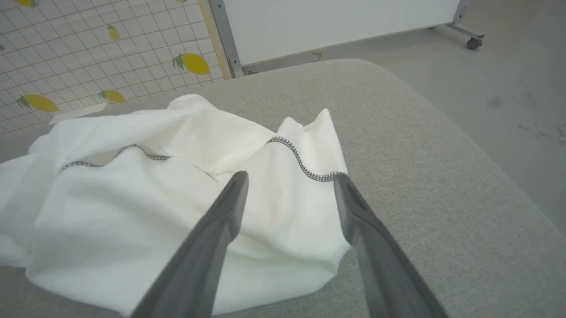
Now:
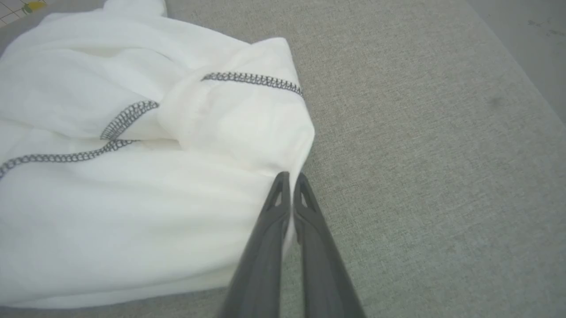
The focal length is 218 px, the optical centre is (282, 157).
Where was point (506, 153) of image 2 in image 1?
[498, 244]
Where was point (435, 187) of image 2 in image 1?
[441, 271]
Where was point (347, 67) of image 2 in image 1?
[363, 170]
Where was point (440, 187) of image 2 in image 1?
[446, 271]
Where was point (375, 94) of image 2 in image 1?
[385, 192]
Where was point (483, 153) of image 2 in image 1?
[479, 244]
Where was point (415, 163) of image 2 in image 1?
[422, 249]
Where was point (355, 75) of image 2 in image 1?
[370, 177]
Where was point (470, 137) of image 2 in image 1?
[466, 230]
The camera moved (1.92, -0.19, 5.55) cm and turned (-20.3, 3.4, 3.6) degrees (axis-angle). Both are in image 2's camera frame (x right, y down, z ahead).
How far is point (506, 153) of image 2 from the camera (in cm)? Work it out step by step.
In image 1: (498, 244)
Lens distortion: too large to triangulate
Estimated depth: about 14.9 cm
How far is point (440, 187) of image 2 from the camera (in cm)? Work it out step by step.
In image 1: (446, 271)
Lens distortion: small
With the camera's turn undone = (446, 271) rotated by (20.3, -3.4, -3.6) degrees = (416, 174)
Shift in x = 416 - 440 = -24 px
Pixels from centre = 416 - 282 = 134 px
Depth = (focal length * move right - pixels from centre * move ahead) / shift = (218 * 1.92 - 134 * 5.55) / (-24) = (418.56 - 743.7) / (-24) = -325.14 / (-24) = 13.5 cm
